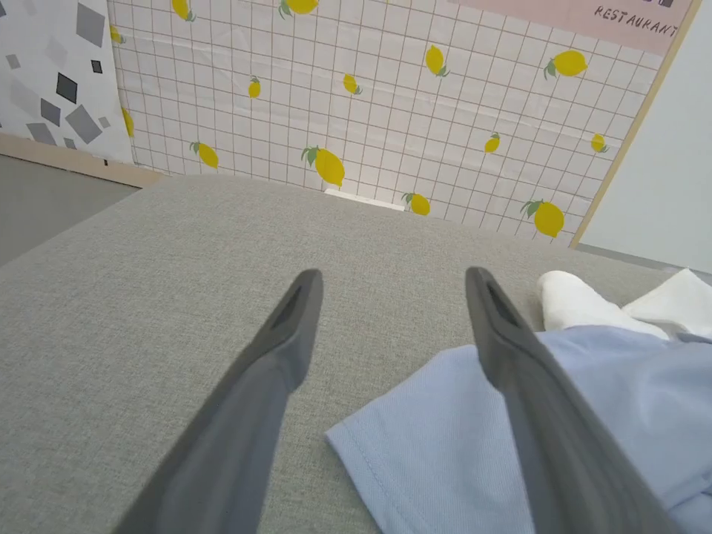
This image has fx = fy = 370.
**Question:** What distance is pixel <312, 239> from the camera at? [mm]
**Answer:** 352 millimeters.

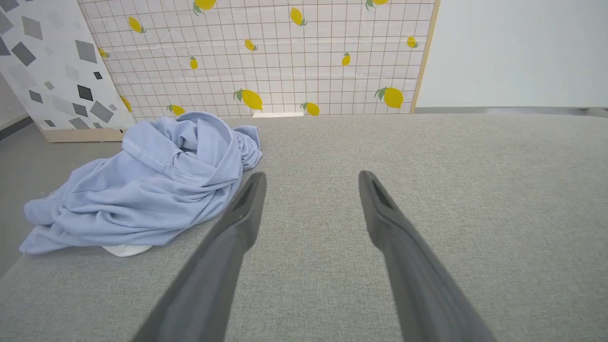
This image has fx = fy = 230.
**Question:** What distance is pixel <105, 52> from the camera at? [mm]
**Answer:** 863 millimeters.

